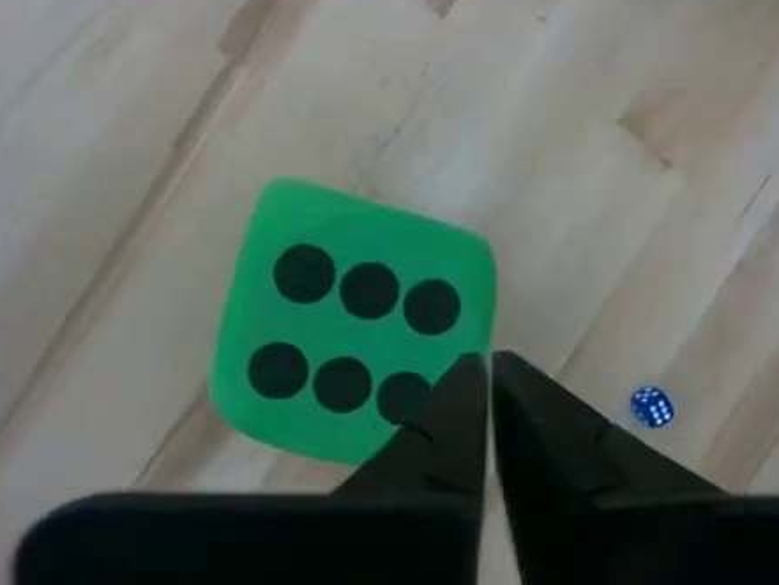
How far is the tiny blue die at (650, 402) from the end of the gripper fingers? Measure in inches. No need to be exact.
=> Around 7in
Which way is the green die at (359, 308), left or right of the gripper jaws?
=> Left
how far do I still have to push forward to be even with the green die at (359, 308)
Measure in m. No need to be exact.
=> Around 0.05m
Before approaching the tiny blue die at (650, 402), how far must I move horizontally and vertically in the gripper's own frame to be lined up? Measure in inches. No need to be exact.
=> Right 3in and down 4in
